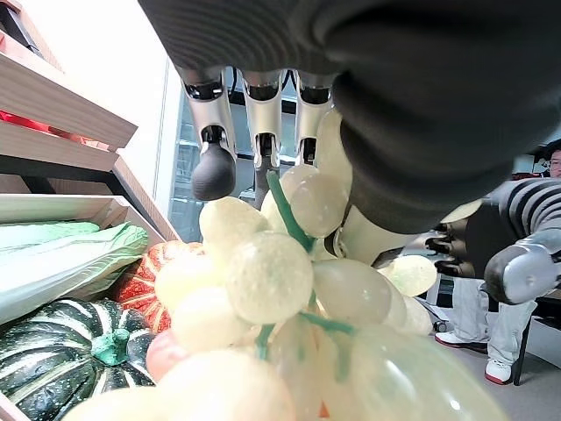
> Looking at this photo, what's the depth of the surface at (492, 224) in centimetres?
16.9 cm
> In terms of distance from the camera, by what margin does the surface at (6, 325) exceed the surface at (282, 337) in centimetres?
18.1 cm
> i need the depth for the surface at (57, 142)
(in centimetres)
39.3 cm
> How far off is the surface at (231, 215) from the surface at (492, 224) in centimetres?
16.2 cm
> What's the z-distance of the surface at (48, 117) from the camera in centimetres?
35.3 cm
